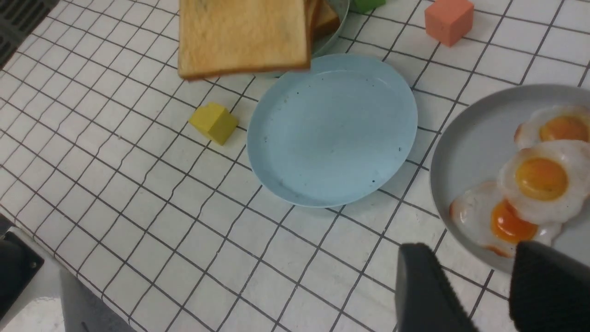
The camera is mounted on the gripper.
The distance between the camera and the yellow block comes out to 48.3 cm.
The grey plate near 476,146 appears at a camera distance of 40.2 cm.
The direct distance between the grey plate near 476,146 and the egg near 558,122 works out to 7.1 cm.
